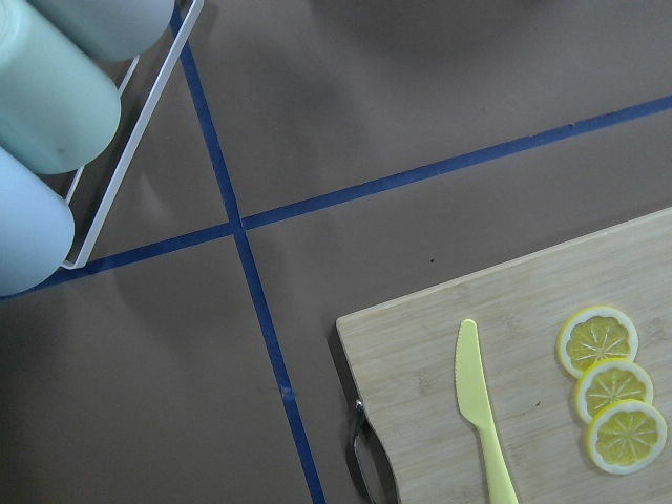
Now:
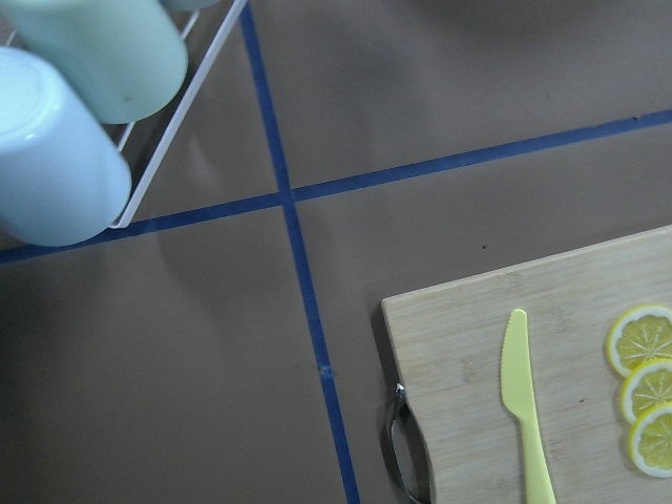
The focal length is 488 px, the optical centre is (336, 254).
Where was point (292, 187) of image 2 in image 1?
[242, 216]
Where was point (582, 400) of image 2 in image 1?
[537, 404]
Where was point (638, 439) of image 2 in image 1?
[596, 438]
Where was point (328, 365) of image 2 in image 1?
[289, 387]
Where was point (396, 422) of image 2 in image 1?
[359, 438]
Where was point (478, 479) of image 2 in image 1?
[442, 488]
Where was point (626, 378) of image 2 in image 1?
[579, 379]
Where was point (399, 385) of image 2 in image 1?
[358, 402]
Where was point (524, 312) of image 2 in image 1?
[474, 322]
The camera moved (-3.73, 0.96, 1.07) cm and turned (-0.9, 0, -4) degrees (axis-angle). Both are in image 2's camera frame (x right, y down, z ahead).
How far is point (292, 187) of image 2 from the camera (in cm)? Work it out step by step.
Same point in image 1: (242, 216)
Lens distortion: small
With the camera's turn undone = (242, 216) rotated by (0.9, 0, 4) degrees = (245, 202)
Parallax in x = 245 − 292 = -47 px
Pixels from centre = 245 − 336 = -91 px
Depth = (focal length × move right − pixels from centre × move ahead) / parallax = (488 × (-3.73) − (-91) × 1.07) / (-47) = (-1820.24 − (-97.37)) / (-47) = -1722.87 / (-47) = 36.7 cm
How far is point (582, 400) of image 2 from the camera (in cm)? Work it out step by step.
Same point in image 1: (537, 404)
Lens distortion: small
With the camera's turn undone = (537, 404) rotated by (0.9, 0, 4) degrees = (525, 409)
Parallax in x = 525 − 582 = -57 px
Pixels from centre = 525 − 336 = 189 px
Depth = (focal length × move right − pixels from centre × move ahead) / parallax = (488 × (-3.73) − 189 × 1.07) / (-57) = (-1820.24 − 202.23) / (-57) = -2022.47 / (-57) = 35.5 cm
